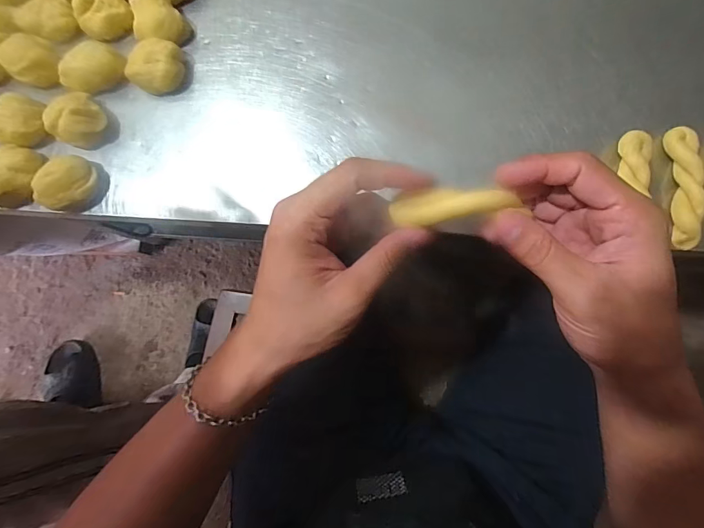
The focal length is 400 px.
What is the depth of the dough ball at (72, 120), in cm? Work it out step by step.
Edges: (42, 121), (110, 122)
Real span ≈ 5.5 cm
Span in the image = √((110 - 42)² + (122 - 121)²) = 68 px
Depth = focal length × real span / span in the image = 400 × 5.5 / 68 = 32.4 cm
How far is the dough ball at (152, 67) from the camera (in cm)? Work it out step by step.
Edges: (124, 67), (187, 67)
Real span ≈ 5.4 cm
Span in the image = 187 - 124 = 63 px
Depth = focal length × real span / span in the image = 400 × 5.4 / 63 = 34.3 cm
